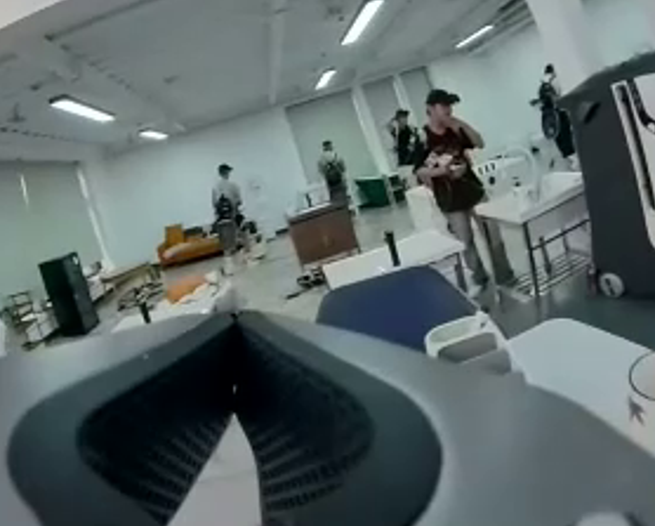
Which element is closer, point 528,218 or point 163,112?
point 528,218

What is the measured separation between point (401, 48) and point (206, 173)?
3.58m

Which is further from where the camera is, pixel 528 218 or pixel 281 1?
pixel 281 1

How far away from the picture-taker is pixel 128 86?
323.9 cm

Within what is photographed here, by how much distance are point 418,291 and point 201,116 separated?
499.9 cm

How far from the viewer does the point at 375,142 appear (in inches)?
213.22

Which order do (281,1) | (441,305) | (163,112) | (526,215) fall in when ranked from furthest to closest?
(163,112) → (281,1) → (526,215) → (441,305)

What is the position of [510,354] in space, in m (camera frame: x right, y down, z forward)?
(0.232, 0.125, 0.470)

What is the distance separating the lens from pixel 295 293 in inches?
155.10

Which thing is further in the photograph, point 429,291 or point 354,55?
point 354,55

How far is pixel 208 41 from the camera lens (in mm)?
2825

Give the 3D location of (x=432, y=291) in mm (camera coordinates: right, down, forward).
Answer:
(237, 68, 853)

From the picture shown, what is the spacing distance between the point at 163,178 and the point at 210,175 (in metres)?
0.77

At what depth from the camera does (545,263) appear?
7.294 ft

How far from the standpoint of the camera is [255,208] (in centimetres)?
556.3

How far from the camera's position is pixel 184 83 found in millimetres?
3816

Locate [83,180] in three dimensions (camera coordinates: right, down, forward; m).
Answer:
(-3.989, -1.148, 4.903)

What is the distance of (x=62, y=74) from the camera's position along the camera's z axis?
6.532 feet

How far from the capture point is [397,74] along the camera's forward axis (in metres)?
5.05

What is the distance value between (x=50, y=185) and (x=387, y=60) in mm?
5445

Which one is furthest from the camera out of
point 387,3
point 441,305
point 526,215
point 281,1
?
point 387,3

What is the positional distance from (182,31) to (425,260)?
2.64 meters

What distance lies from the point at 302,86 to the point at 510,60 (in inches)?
133.89
